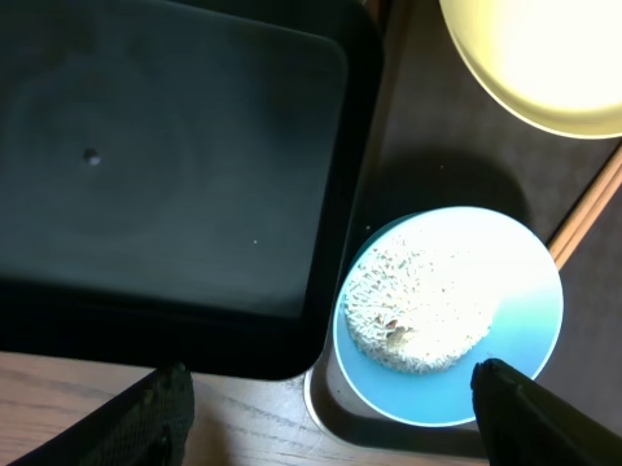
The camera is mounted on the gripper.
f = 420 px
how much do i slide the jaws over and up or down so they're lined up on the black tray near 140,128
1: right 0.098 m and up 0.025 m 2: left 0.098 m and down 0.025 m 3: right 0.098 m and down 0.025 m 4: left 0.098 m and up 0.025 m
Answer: 4: left 0.098 m and up 0.025 m
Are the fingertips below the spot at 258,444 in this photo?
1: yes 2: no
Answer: 2: no
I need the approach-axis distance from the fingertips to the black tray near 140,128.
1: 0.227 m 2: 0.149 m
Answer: 2: 0.149 m
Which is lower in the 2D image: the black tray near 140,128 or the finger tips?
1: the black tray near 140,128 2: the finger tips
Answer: 2: the finger tips
